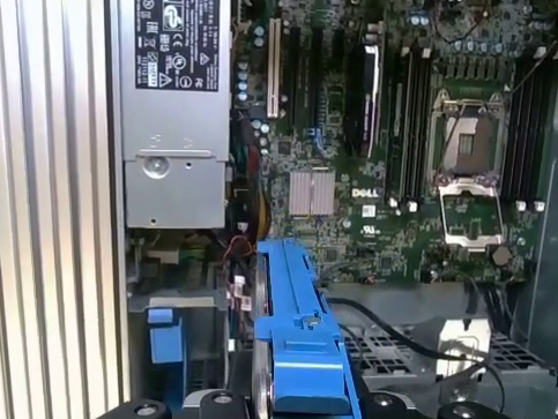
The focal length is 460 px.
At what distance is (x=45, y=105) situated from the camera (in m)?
0.42

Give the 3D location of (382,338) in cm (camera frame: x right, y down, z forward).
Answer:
(10.8, 13.5, 47.5)

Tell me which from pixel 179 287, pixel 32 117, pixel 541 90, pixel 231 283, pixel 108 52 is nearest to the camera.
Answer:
pixel 108 52

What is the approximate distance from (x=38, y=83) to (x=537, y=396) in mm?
538

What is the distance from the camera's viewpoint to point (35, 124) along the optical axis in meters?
0.42

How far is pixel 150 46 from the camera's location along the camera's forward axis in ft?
0.90

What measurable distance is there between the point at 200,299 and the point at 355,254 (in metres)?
0.20

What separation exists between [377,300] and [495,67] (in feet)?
0.84

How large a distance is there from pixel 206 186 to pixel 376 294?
263mm

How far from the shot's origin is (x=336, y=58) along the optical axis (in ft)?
1.42

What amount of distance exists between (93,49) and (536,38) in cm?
42.1

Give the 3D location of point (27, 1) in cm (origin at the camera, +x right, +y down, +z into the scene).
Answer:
(-22.7, -18.8, 40.9)

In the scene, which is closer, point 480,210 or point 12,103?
point 12,103

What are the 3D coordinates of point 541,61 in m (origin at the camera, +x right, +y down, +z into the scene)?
(0.252, -0.142, 0.455)

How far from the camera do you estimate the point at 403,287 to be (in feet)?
1.59

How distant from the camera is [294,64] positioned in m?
0.42

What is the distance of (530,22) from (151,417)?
0.50 metres

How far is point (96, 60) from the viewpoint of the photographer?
1.393 ft

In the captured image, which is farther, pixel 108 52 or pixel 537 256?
pixel 537 256

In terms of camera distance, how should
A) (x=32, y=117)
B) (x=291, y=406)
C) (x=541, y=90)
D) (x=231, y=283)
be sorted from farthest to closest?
(x=541, y=90) > (x=32, y=117) > (x=231, y=283) > (x=291, y=406)

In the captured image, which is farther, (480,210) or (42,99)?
(480,210)

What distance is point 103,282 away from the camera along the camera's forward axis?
0.45 meters

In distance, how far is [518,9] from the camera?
44.8 centimetres
